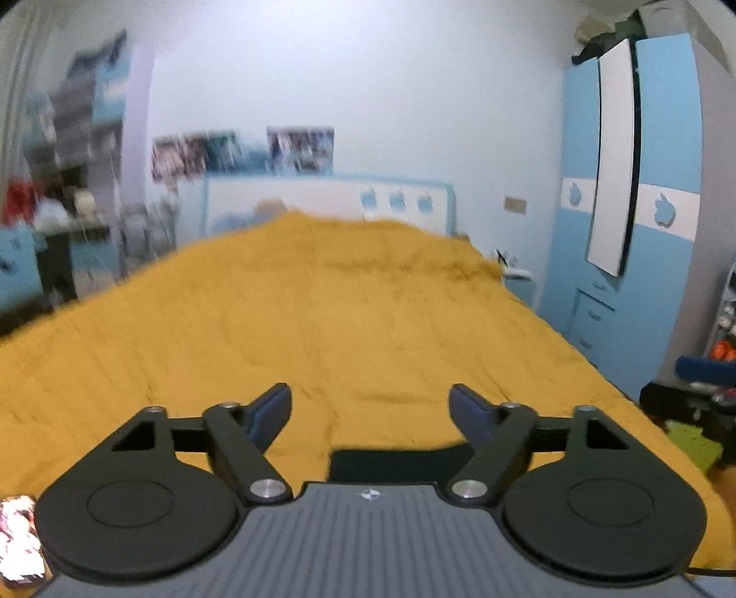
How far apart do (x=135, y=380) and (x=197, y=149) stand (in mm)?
1886

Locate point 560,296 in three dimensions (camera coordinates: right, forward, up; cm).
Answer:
(134.5, 210.3, 5.9)

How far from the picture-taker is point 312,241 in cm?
158.3

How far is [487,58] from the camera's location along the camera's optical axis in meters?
1.742

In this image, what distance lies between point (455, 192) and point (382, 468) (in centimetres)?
200.0

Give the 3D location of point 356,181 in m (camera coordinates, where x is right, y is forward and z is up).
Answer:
(-0.065, 1.996, 0.763)

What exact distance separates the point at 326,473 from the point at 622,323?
1.750m

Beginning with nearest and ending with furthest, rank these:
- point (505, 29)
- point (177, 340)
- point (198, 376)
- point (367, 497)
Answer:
point (367, 497) < point (198, 376) < point (177, 340) < point (505, 29)

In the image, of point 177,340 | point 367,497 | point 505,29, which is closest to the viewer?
point 367,497

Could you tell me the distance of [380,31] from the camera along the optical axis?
1.680 meters

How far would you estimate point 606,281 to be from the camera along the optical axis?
157.6cm

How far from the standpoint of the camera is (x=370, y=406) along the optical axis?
0.574 metres

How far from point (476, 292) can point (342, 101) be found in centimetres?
146.8

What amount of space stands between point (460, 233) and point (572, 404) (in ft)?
5.735

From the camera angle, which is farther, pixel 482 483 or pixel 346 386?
pixel 346 386

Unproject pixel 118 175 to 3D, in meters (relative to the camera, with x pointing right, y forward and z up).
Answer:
(-1.591, 1.637, 0.829)

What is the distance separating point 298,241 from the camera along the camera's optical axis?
1570mm

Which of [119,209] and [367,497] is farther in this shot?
[119,209]

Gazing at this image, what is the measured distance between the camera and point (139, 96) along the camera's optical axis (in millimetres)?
1558

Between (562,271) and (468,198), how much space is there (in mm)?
825

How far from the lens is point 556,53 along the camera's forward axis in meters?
1.676

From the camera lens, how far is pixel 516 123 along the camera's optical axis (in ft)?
6.258
